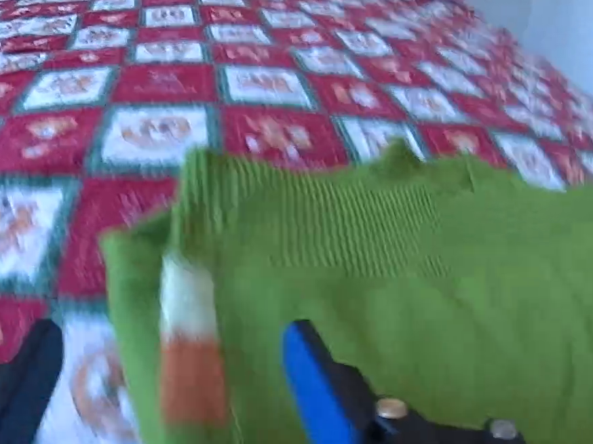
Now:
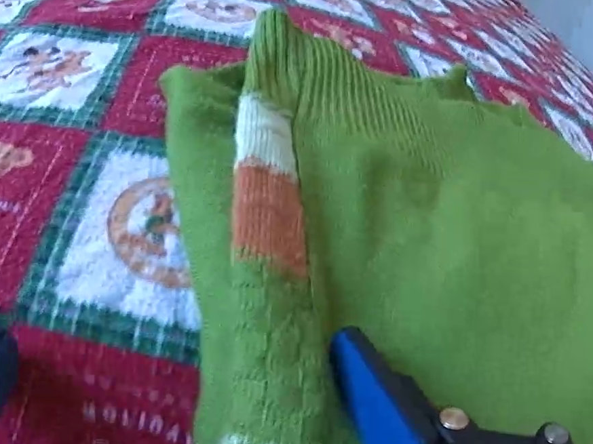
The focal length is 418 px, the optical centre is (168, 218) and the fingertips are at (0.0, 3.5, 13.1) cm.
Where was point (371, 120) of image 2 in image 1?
[298, 242]
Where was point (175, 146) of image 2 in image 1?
[117, 317]
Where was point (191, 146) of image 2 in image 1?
[130, 317]
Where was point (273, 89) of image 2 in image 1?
[198, 238]
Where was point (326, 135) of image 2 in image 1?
[249, 278]
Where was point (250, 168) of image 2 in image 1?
[174, 343]
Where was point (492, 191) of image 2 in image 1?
[429, 280]
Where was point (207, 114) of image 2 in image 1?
[140, 285]
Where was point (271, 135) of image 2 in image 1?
[193, 300]
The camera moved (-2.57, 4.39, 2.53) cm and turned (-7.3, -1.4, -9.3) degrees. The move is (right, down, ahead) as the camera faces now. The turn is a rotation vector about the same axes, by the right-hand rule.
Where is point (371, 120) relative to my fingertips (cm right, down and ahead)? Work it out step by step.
In image 1: (298, 242)
Lens distortion: too large to triangulate
Depth by eye ≈ 17.3 cm
Right of the camera ≈ 9.4 cm
Down from the camera ≈ -4.5 cm
Offset = (right, down, depth) − fingertips = (9.4, -4.5, 17.3) − (0.0, 3.5, 13.1) = (9.4, -8.0, 4.2) cm
Is that point where the fingertips would close? no
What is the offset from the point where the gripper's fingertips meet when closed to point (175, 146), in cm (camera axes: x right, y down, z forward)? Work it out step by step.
In image 1: (117, 317)
Lens distortion: small
Without the rotation = (117, 317) rotated by (7.3, 1.4, 9.3) degrees = (118, 254)
Shift in y = 254 − 146 = 108 px
Pixels from centre = 254 − 218 = 36 px
Depth = (focal length × move down − pixels from centre × move ahead) / shift = (418 × 4.39 − 36 × 2.53) / 108 = (1835.02 − 91.08) / 108 = 1743.94 / 108 = 16.1 cm
Right of the camera = (x − centre x) × depth / focal length = (175 − 168) × 16.1 / 418 = 0.3 cm
Down from the camera = (y − centre y) × depth / focal length = (146 − 218) × 16.1 / 418 = -2.8 cm
Offset = (right, down, depth) − fingertips = (0.3, -2.8, 16.1) − (0.0, 3.5, 13.1) = (0.3, -6.3, 3.0) cm
Is that point where the fingertips would close? no
